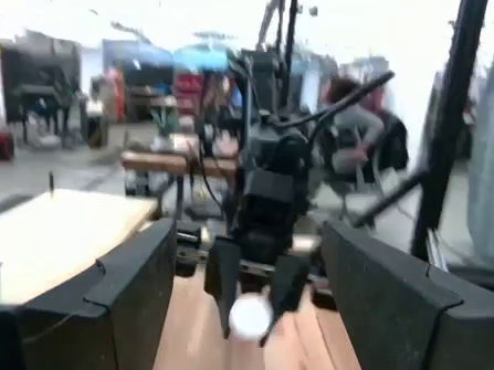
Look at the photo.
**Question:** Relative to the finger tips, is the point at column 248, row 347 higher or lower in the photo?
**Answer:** In the photo, the point at column 248, row 347 appears lower than the finger tips.

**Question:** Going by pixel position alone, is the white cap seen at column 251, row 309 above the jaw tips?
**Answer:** No.

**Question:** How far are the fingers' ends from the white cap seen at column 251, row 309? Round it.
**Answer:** 15 cm from the fingertips.

